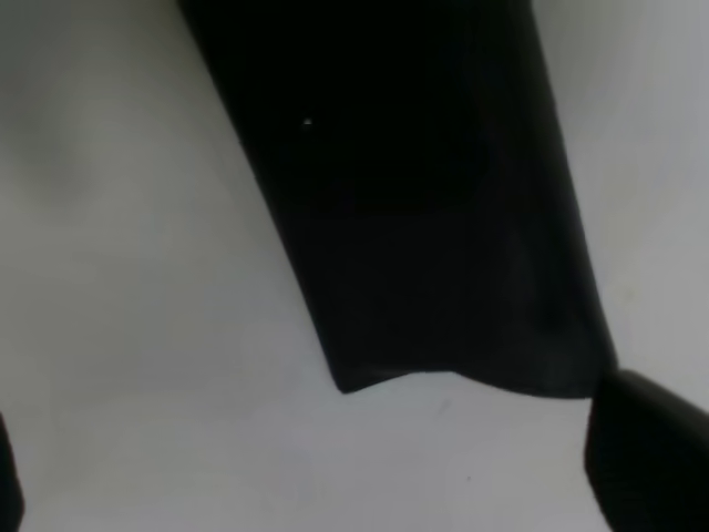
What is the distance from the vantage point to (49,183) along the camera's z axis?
14.8cm

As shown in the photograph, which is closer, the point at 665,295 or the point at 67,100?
the point at 67,100

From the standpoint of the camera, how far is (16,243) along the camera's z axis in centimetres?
15.3

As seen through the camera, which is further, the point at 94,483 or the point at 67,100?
the point at 94,483

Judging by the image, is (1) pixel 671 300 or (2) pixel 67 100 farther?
(1) pixel 671 300

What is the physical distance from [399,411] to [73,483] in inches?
3.43

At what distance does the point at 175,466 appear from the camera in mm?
179

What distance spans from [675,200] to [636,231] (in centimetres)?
1.1

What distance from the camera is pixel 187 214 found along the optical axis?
0.155 meters

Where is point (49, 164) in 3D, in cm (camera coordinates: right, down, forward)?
(-6.7, -2.5, 14.7)

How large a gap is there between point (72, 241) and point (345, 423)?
0.082 meters

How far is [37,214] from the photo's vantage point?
151mm

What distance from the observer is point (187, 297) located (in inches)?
6.38

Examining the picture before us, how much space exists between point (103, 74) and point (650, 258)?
135 mm

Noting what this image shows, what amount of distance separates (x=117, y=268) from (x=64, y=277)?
12mm

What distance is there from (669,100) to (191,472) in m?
0.149

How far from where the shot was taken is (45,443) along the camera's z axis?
174mm

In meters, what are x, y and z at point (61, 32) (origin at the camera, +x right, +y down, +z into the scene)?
(-0.060, -0.050, 0.137)

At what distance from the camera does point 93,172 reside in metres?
0.148

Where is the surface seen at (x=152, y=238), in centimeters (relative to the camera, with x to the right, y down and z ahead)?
(-4.8, -0.9, 15.5)

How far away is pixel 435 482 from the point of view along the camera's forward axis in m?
0.188
